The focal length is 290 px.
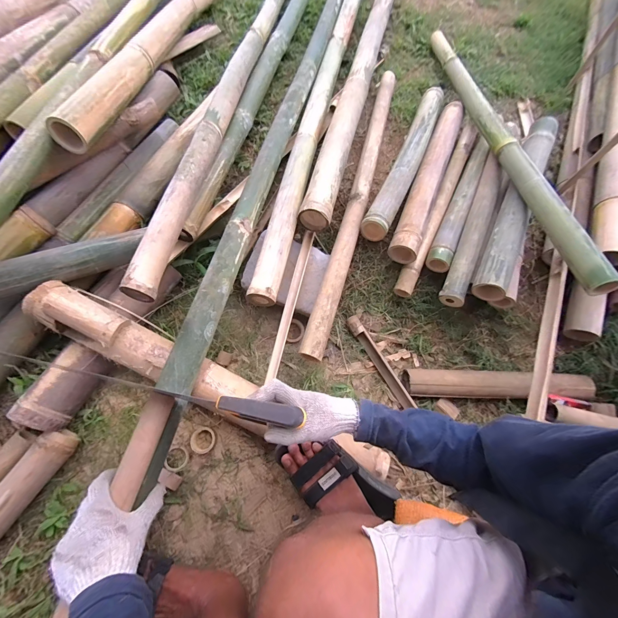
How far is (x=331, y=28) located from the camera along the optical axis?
1057mm

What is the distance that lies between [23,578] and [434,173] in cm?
126.3

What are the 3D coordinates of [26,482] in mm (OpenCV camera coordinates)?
(-553, 338, 560)

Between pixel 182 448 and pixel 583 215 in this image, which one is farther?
pixel 583 215

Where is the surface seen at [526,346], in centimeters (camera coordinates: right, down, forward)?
(57.5, 9.8, 75.6)

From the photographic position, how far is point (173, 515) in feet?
1.974

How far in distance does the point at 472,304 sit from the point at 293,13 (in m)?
1.338

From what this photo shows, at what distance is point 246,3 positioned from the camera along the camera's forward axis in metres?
1.245

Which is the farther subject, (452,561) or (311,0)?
(311,0)

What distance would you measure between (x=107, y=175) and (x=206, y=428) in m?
0.725

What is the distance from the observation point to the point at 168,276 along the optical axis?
0.750m

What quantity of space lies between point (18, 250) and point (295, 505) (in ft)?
2.726

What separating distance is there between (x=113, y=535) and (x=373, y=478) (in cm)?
43.4

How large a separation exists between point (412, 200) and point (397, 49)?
33.23 inches

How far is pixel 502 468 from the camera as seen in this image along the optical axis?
31.2cm

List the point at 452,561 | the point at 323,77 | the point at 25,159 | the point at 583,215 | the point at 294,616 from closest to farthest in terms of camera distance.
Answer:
the point at 294,616 < the point at 452,561 < the point at 25,159 < the point at 583,215 < the point at 323,77

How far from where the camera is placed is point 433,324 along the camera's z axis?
0.787 meters

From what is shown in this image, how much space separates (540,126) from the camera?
2.724ft

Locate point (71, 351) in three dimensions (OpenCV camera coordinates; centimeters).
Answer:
(-52.0, 9.3, 62.7)

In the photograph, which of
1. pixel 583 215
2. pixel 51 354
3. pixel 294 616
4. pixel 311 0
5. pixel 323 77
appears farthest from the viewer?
pixel 311 0

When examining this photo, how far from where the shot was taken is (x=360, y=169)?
0.835 meters

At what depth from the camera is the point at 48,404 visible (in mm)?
574
